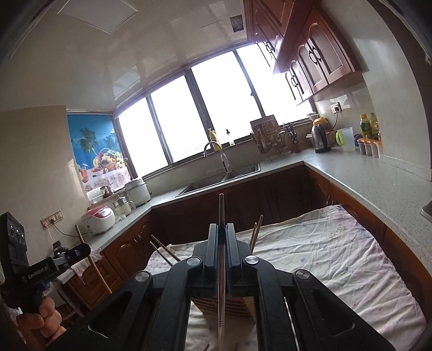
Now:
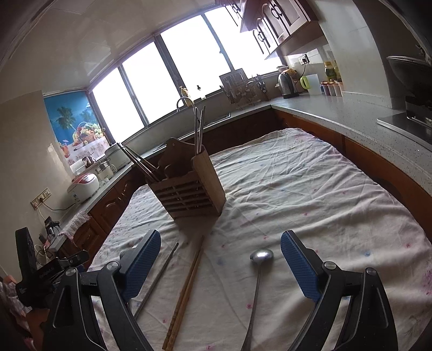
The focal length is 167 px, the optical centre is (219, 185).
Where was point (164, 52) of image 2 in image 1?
[194, 88]
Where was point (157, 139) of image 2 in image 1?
[180, 180]
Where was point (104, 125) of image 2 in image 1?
[127, 155]
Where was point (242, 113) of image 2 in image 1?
[273, 169]
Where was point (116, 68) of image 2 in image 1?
[144, 98]
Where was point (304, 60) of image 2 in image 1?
[336, 108]
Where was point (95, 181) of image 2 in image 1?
[111, 216]
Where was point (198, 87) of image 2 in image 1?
[228, 131]
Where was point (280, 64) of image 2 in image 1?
[311, 111]
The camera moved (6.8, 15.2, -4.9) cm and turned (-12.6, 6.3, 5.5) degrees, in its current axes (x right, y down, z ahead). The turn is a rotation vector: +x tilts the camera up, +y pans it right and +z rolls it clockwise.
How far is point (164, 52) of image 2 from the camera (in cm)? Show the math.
Match in image 1: (194, 88)
Lens distortion: too large to triangulate
Depth ≈ 154.7 cm
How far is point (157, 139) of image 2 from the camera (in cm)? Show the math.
Match in image 1: (180, 180)
Lens distortion: too large to triangulate
Depth ≈ 197.9 cm
